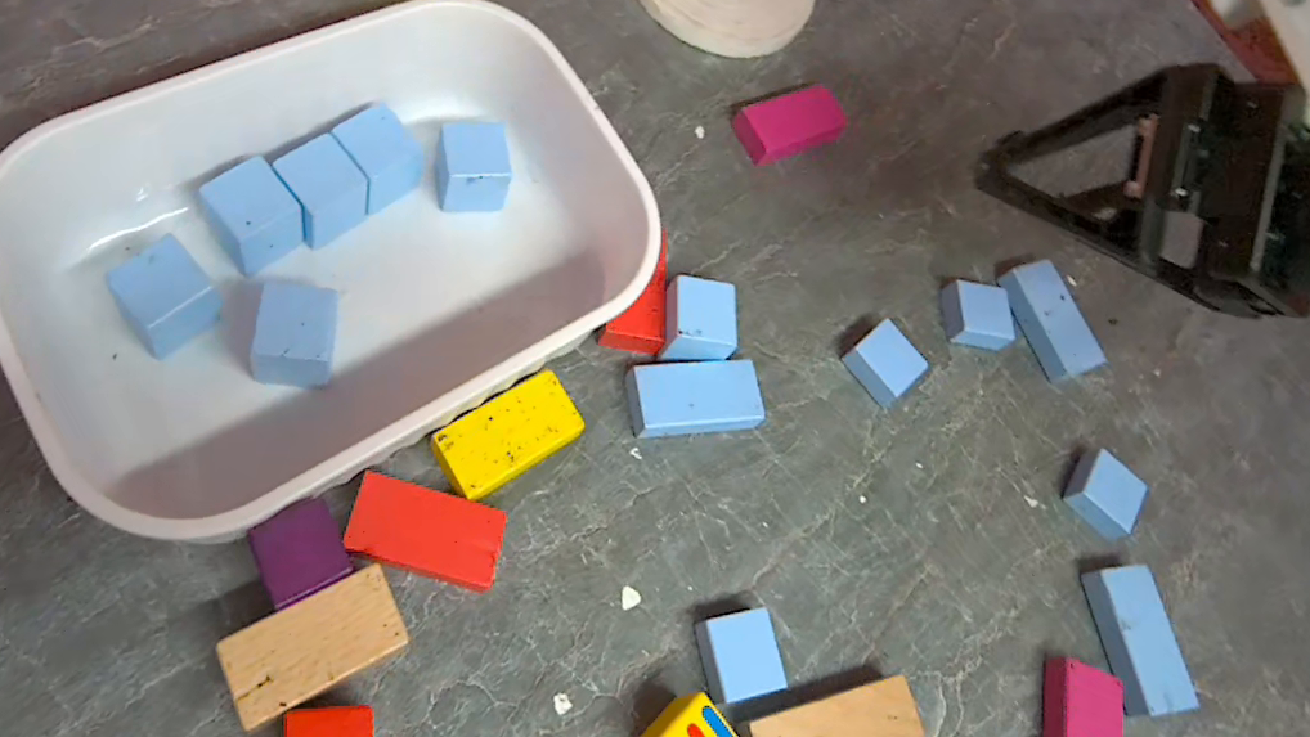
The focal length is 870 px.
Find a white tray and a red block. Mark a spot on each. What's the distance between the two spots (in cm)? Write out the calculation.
White tray: pixel (178, 446), depth: about 34.5 cm
Red block: pixel (426, 533), depth: about 34.2 cm
Offset in the image plane: about 10.4 cm
Depth offset = 34.5 - 34.2 = 0.3 cm
Total distance = sqrt(offset in the image plane^2 + depth offset^2) = sqrt(10.4^2 + 0.3^2) = 10.4 cm
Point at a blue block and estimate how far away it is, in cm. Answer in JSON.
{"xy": [1121, 591], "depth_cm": 40.8}
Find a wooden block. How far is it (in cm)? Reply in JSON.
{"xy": [323, 639], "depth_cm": 30.4}
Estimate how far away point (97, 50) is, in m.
0.41
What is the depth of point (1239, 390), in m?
0.50
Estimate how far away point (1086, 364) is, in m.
0.46
